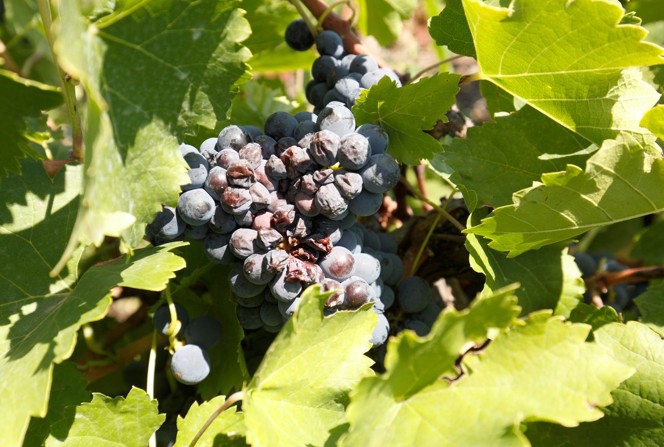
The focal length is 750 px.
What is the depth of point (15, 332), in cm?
29.2
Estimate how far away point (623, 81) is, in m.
0.296
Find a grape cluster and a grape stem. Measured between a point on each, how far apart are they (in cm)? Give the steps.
Grape cluster: at (291, 214), depth ~ 28.9 cm
Grape stem: at (173, 322), depth ~ 31.6 cm
Gap across the image ~ 6.9 cm
Depth gap = 31.6 - 28.9 = 2.7 cm
Distance = sqrt(gap across the image**2 + depth gap**2) = sqrt(6.9**2 + 2.7**2) = 7.4 cm
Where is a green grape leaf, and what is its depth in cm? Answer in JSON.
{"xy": [512, 155], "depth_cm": 33.0}
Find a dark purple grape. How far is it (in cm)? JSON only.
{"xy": [336, 119], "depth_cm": 29.5}
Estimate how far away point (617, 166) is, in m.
0.283
